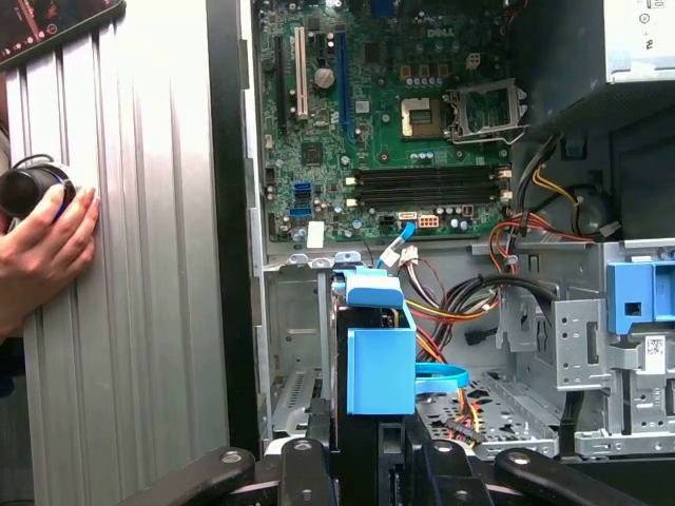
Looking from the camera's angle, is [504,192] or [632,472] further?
[504,192]

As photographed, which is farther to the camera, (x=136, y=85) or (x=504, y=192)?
(x=136, y=85)

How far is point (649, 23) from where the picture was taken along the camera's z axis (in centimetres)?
27.1

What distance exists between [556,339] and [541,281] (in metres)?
0.093

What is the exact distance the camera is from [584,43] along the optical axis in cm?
29.3

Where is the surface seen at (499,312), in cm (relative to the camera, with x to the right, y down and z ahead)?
(14.7, 4.9, 37.7)

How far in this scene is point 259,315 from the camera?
269mm

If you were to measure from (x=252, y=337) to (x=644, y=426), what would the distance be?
0.266 meters

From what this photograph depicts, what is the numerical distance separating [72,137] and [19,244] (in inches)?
5.12

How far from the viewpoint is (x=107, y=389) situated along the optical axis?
443mm

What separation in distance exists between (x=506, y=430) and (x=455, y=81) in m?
0.320

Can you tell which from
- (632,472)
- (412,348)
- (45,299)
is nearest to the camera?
(412,348)

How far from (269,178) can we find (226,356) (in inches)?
8.17

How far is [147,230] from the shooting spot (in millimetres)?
438

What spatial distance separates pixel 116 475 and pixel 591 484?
0.496m

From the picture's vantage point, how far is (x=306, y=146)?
1.359ft

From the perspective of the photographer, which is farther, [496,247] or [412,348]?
[496,247]

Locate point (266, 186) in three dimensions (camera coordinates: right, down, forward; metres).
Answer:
(-0.071, -0.072, 0.414)

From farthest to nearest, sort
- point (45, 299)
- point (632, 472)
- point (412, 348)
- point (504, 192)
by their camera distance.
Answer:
1. point (45, 299)
2. point (504, 192)
3. point (632, 472)
4. point (412, 348)

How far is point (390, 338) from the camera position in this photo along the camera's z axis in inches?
4.74

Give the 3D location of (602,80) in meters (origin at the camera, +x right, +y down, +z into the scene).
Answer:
(0.178, -0.120, 0.276)

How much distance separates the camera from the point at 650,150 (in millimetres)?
365

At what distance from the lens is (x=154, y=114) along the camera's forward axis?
0.435 m
